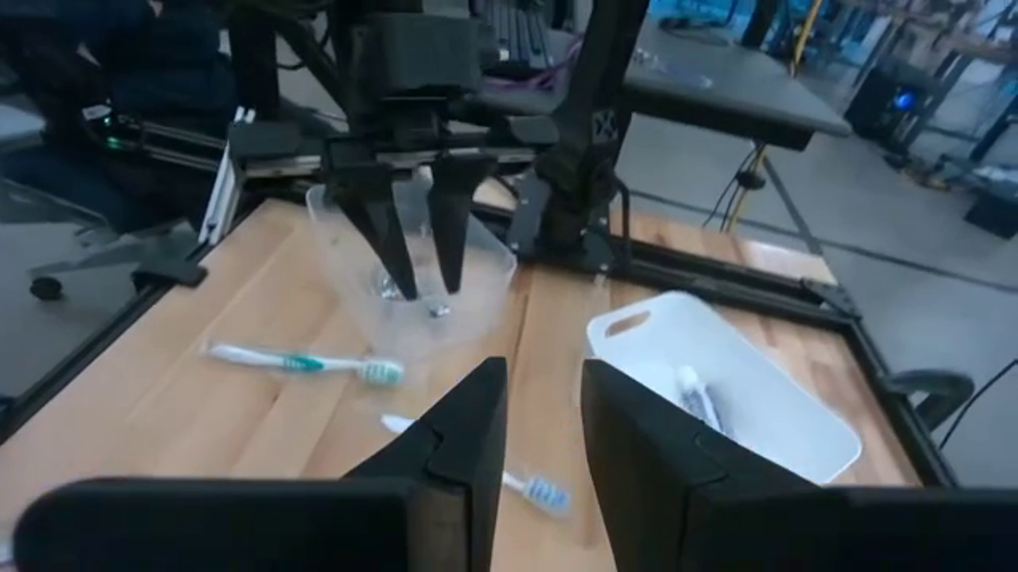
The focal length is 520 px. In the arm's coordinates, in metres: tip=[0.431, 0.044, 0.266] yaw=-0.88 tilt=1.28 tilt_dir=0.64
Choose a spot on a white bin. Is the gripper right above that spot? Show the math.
White bin: at (780, 421)
Going straight down, the gripper lands: below the image
Error right in the image ≈ 0.266 m
Error up in the image ≈ 0.201 m
Image right, in the arm's axes = (cos(yaw), sin(yaw)) = (cos(-0.88), sin(-0.88)) = (0.637, -0.771)
Image up, in the arm's axes = (-sin(yaw), cos(yaw)) = (0.771, 0.637)
Move = error right × image right + error up × image up = 0.266 × (0.637, -0.771) + 0.201 × (0.771, 0.637) = (0.324, -0.077) m
Target = tip + move = (0.431, 0.044) + (0.324, -0.077) = (0.755, -0.033) m
Length of the move = √(0.324² + (-0.077)²) = 0.333 m
Lined up (within 0.02 m)? 0.333 ≥ 0.02, so no
